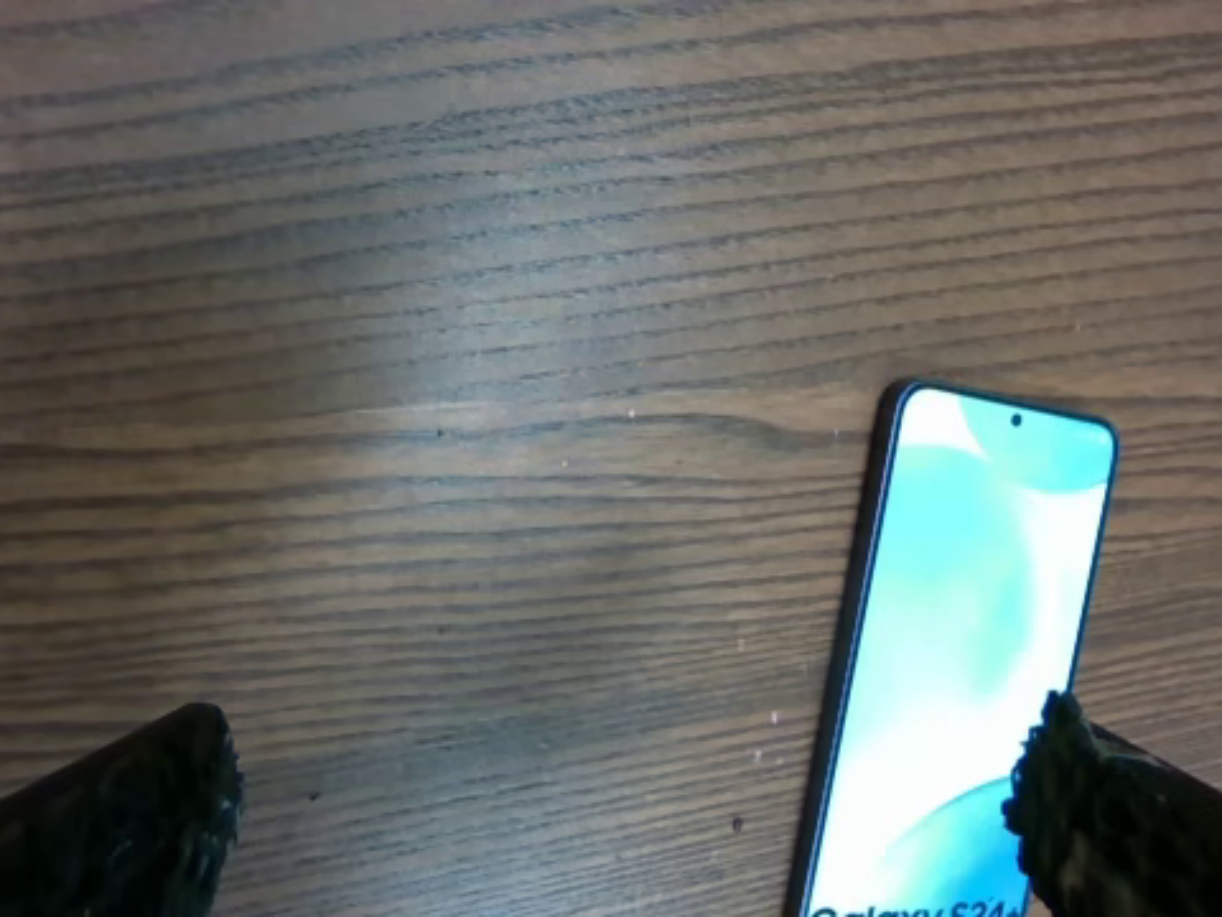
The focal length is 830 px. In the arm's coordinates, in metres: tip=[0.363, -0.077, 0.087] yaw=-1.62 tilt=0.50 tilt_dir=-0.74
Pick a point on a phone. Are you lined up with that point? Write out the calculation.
Phone: at (989, 467)
Going straight down, the gripper lands at: (497, 578)
Error right in the picture ≈ 0.128 m
Error up in the picture ≈ 0.024 m
Picture right, in the arm's axes = (cos(yaw), sin(yaw)) = (cos(-1.62), sin(-1.62)) = (-0.049, -0.999)
Picture up, in the arm's axes = (-sin(yaw), cos(yaw)) = (0.999, -0.049)
Move = error right · picture right + error up · picture up = 0.128 · (-0.049, -0.999) + 0.024 · (0.999, -0.049) = (0.018, -0.129) m
New position = tip + move = (0.363, -0.077) + (0.018, -0.129) = (0.381, -0.206) m
Length of the move = √(0.018² + (-0.129)²) = 0.130 m
Lined up (within 0.02 m)? 0.130 ≥ 0.02, so no
